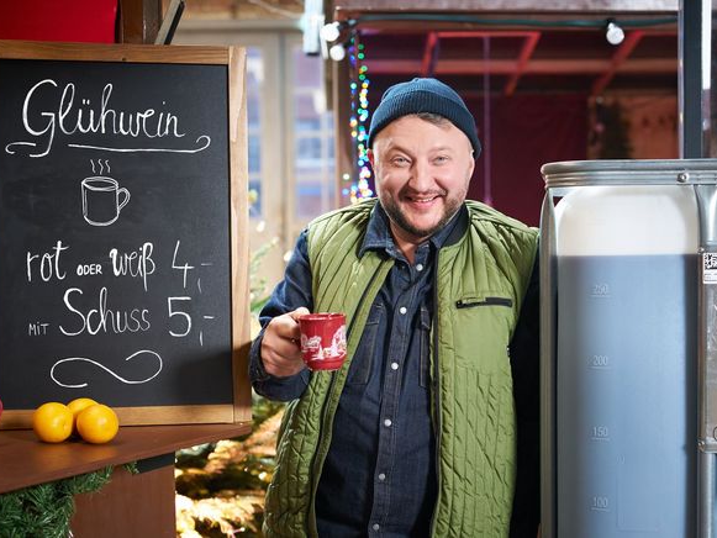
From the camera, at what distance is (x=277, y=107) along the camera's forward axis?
739 centimetres

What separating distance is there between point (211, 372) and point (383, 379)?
0.38 meters

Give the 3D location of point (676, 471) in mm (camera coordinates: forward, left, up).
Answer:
(1673, -602, -384)

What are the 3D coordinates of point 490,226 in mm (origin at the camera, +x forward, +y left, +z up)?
(2068, -308, 99)

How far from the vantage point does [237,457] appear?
138 inches

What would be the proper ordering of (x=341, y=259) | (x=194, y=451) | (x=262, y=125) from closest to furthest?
(x=341, y=259)
(x=194, y=451)
(x=262, y=125)

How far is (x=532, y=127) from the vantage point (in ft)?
18.2

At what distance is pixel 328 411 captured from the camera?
1.98 meters

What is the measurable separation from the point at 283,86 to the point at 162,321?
569 centimetres

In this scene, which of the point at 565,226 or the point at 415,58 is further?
the point at 415,58

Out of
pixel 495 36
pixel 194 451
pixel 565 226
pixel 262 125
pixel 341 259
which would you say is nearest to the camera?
pixel 565 226

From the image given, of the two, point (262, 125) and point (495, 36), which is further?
point (262, 125)

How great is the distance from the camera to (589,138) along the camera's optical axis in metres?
5.65

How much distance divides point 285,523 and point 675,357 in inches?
36.9

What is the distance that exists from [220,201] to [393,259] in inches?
16.3

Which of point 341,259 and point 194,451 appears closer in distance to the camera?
point 341,259

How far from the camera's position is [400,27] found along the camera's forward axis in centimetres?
487

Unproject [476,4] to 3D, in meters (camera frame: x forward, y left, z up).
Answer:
(4.78, -0.64, 1.43)

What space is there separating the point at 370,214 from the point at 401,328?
0.33m

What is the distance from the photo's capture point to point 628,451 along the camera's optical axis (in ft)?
5.52

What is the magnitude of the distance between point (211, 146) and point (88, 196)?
29 centimetres

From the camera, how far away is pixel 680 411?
1.67m

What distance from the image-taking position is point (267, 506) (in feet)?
6.81
